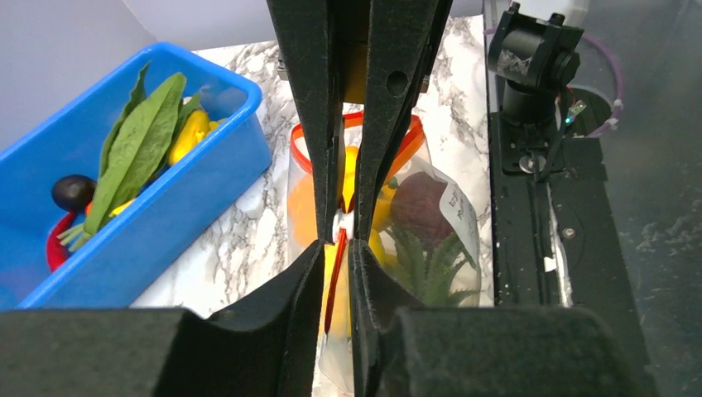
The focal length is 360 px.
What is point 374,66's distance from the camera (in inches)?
4.91

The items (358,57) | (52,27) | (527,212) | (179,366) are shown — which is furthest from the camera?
(52,27)

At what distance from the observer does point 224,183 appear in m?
0.486

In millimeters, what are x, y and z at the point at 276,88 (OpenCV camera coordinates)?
(-141, -209, 653)

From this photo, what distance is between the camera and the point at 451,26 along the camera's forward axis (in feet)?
2.077

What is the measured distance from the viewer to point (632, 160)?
41.6 cm

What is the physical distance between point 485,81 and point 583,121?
150 mm

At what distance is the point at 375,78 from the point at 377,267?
66 millimetres

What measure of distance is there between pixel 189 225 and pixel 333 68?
0.412 m

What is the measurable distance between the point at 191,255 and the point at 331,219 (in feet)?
1.308

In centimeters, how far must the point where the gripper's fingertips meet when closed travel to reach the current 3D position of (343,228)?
1.4

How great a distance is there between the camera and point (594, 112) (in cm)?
46.5

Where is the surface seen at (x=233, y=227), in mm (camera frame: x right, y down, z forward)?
(-169, 34, 503)

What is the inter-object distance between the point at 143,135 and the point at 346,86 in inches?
18.22

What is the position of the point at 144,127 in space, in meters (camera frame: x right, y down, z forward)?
(-0.297, -0.107, 0.503)

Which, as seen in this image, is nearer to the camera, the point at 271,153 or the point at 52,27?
the point at 271,153

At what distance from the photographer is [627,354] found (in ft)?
1.042

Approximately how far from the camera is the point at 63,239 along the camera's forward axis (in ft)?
1.726

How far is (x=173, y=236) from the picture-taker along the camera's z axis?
18.22 inches

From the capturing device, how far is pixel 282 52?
0.415 feet

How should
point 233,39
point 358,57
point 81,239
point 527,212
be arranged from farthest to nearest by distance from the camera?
point 233,39, point 81,239, point 527,212, point 358,57

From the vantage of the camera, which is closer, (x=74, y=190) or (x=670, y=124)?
(x=670, y=124)

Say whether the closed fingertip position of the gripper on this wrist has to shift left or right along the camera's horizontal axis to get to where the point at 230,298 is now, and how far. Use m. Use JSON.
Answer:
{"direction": "left", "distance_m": 0.147}

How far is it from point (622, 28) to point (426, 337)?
695 millimetres

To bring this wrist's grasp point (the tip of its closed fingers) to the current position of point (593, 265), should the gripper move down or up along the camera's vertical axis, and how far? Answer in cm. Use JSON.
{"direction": "down", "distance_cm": 4.5}

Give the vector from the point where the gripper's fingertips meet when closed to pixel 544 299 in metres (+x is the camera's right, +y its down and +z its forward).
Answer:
(0.200, 0.080, 0.211)

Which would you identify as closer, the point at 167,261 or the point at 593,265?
the point at 593,265
